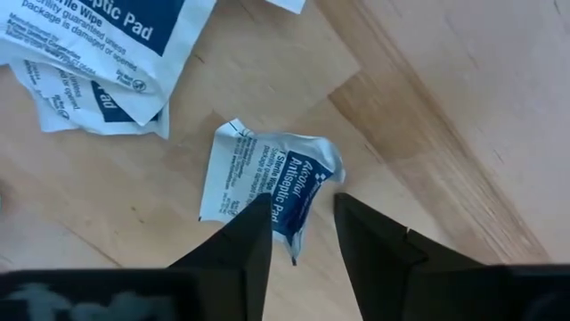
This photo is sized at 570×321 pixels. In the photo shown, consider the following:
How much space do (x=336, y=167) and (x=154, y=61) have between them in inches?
2.52

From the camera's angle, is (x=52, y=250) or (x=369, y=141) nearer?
(x=369, y=141)

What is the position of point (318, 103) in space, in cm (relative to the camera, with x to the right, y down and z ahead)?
(1.0, -1.8, 9.1)

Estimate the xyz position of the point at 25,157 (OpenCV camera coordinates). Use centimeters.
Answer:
(-9.4, -0.1, 10.5)

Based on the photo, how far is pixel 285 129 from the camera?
0.315ft

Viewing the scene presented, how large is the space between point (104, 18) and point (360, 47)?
7.0cm

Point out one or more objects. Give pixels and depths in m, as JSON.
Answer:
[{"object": "single antiseptic wipe packet", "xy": [266, 174], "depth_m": 0.104}]

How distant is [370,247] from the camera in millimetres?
77

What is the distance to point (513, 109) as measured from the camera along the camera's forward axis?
8.9 centimetres

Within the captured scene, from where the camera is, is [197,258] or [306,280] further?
[306,280]

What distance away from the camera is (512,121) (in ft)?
0.299

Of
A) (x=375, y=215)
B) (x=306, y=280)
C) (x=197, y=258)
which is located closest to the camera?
(x=197, y=258)

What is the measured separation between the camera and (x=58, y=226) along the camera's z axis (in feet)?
0.393

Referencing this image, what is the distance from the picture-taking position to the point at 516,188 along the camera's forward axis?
0.338ft

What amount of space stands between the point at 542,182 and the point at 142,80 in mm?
136

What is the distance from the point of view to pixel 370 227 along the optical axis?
7.7 centimetres

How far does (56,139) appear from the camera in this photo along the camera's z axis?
0.101 metres

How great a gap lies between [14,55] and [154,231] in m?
0.073
